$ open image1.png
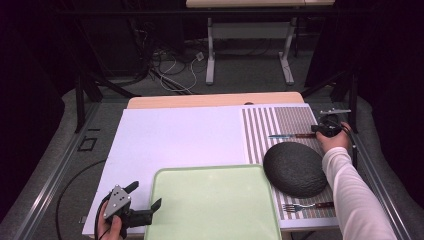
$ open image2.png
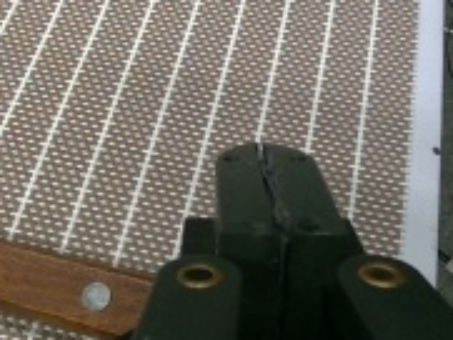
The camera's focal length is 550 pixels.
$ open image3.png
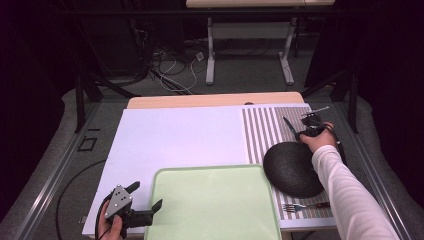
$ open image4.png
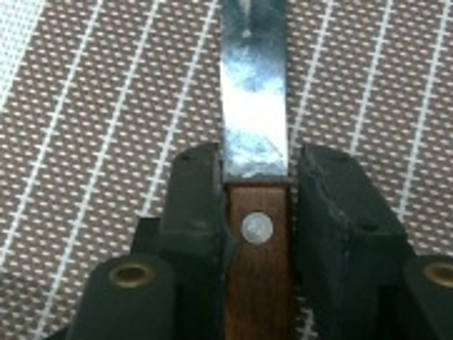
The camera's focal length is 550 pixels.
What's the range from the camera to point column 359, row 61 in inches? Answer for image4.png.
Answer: 4.8 in
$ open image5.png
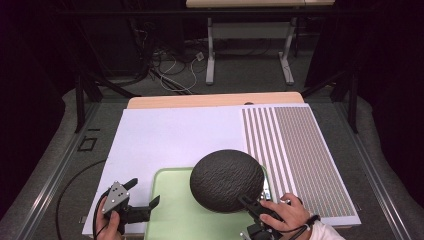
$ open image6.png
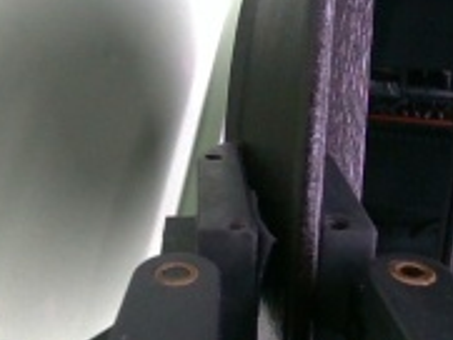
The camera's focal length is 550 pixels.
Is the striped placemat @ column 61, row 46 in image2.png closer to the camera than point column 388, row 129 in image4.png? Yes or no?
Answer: no
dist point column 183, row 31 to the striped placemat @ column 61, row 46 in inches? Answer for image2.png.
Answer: 1.4 in
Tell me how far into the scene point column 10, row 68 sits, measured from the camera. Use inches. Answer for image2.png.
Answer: 5.7 in
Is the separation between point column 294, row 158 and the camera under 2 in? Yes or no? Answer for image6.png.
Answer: no
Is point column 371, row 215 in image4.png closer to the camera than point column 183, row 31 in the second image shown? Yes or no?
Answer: yes
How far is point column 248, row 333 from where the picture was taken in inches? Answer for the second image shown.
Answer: 3.1 in
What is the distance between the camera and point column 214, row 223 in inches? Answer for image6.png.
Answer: 3.2 in
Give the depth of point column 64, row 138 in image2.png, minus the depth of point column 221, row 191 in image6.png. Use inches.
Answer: 1.7 in
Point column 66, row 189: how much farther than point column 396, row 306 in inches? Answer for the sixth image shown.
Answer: 5.5 in
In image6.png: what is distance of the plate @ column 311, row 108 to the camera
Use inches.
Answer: 3.1 in
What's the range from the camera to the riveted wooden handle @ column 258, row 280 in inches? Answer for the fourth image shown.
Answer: 3.5 in
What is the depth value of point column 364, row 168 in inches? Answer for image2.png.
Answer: 5.4 in
